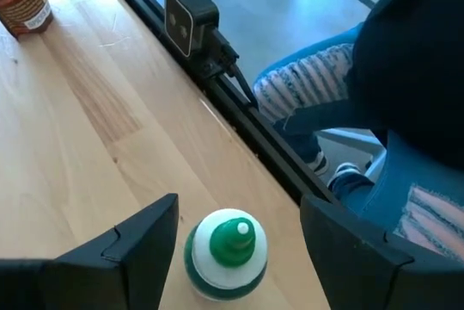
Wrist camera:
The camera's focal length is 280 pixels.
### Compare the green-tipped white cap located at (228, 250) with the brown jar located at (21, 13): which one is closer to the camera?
the green-tipped white cap

